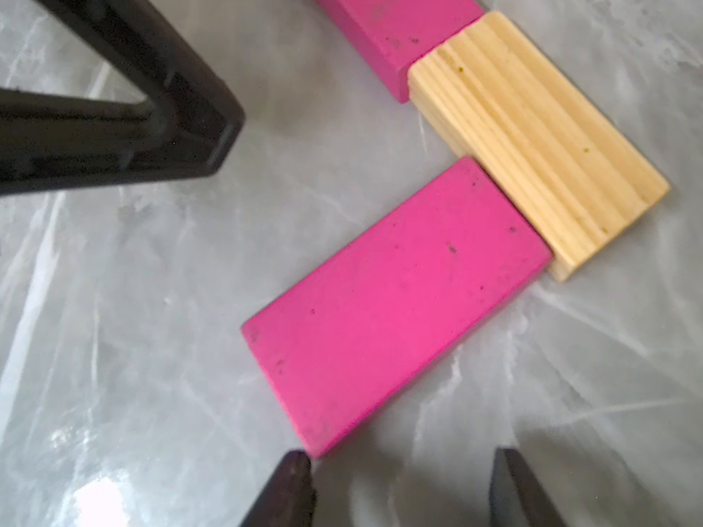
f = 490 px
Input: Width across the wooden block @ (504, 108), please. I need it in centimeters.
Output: 2.9 cm
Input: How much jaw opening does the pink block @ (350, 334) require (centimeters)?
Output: 2.8 cm
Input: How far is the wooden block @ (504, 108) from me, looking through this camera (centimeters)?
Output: 11.5 cm
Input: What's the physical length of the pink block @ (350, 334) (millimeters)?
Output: 59 mm
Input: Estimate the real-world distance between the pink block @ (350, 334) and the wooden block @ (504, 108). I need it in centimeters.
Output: 5.9 cm
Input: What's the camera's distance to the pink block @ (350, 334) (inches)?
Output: 3.8 in
